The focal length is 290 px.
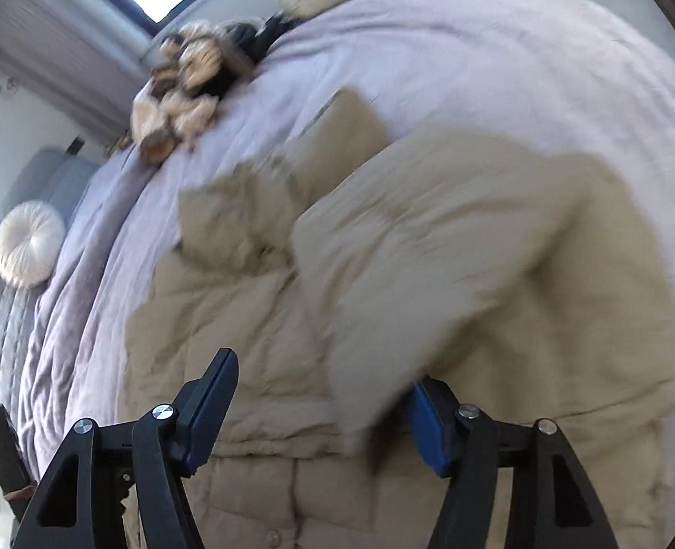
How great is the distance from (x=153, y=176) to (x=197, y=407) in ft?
2.56

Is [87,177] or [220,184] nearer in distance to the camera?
[220,184]

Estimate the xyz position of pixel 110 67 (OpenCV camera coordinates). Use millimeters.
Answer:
(-1242, -1191, 953)

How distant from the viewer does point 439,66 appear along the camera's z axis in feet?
0.95

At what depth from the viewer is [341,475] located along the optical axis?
151 millimetres

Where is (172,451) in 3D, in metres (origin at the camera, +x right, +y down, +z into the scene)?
(-0.043, 0.047, 0.058)

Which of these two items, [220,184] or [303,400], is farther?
[220,184]

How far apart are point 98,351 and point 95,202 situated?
2.494ft

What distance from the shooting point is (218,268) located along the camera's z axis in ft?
0.88

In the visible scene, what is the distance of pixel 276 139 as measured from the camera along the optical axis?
1.230ft

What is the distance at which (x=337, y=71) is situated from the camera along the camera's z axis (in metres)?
0.39

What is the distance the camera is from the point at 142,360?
26.7 cm

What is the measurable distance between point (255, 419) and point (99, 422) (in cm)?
44.9

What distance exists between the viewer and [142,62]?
1.08 m

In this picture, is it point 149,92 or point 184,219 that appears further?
point 149,92

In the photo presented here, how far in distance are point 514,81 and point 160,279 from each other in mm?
463

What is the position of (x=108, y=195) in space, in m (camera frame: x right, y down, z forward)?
(-0.606, -0.217, 0.588)

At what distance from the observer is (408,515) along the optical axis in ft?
0.39

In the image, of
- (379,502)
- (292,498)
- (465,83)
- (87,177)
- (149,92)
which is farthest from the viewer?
(87,177)

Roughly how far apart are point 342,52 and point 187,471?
570 millimetres

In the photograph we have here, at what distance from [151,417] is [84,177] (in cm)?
168.5

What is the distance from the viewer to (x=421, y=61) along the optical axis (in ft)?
1.01

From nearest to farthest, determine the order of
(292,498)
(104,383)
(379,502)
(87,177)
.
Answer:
(379,502), (292,498), (104,383), (87,177)
